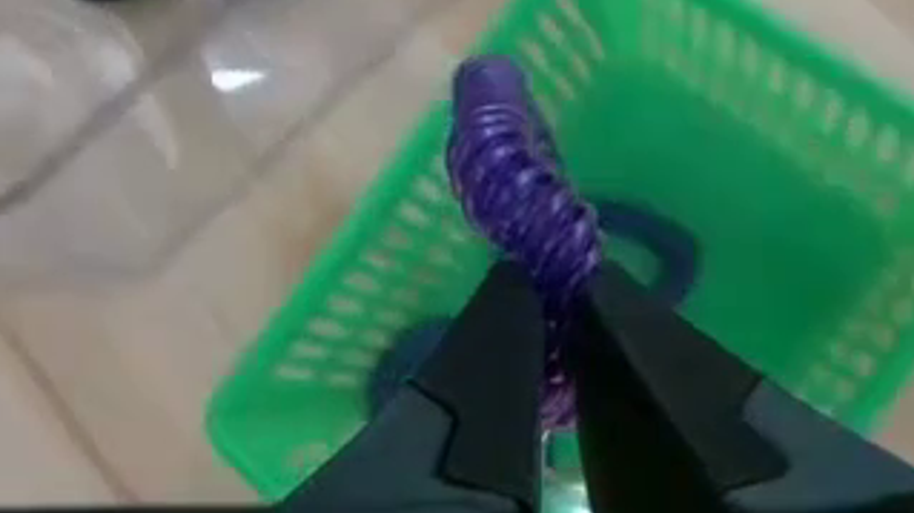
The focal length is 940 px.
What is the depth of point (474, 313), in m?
0.090
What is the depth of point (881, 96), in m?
0.191
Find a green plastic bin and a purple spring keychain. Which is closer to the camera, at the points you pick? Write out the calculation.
Green plastic bin: at (852, 210), depth ≈ 23.7 cm
Purple spring keychain: at (528, 213), depth ≈ 10.2 cm
Compare the depths: 10.2 < 23.7
Closer to the camera: purple spring keychain
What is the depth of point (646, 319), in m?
0.088
